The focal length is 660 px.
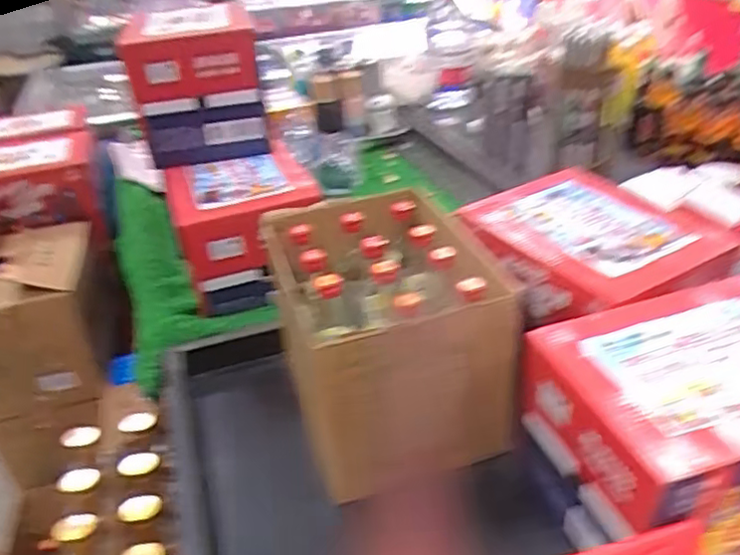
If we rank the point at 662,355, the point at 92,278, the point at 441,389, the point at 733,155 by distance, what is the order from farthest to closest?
the point at 92,278 > the point at 733,155 > the point at 441,389 > the point at 662,355

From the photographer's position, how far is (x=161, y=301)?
1.065 metres

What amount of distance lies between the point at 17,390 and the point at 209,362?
17.52 inches

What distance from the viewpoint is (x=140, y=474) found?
2.804 ft

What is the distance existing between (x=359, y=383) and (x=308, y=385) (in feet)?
0.183

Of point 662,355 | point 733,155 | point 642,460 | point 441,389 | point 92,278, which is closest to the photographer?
point 642,460

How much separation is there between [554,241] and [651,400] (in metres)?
0.306

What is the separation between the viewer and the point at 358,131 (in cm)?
156.5

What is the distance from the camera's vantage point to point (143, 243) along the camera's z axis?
119.7 cm

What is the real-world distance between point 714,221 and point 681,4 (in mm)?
1836

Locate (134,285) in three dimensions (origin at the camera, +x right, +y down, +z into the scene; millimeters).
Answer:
(-416, 15, 1167)

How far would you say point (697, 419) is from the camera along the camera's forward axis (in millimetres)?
592

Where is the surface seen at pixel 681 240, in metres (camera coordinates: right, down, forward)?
(0.391, -0.047, 0.816)

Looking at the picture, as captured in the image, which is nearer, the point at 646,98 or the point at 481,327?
the point at 481,327

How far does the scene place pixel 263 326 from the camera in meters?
1.017

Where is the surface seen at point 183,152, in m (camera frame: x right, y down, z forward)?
(-0.317, -0.212, 1.118)

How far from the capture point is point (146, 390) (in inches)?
38.00

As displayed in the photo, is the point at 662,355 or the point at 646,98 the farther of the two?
the point at 646,98

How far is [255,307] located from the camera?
104.7cm

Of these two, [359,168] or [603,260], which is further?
[359,168]

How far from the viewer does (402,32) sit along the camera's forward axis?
6.750 ft

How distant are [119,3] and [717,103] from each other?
184.5cm

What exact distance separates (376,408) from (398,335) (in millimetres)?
98
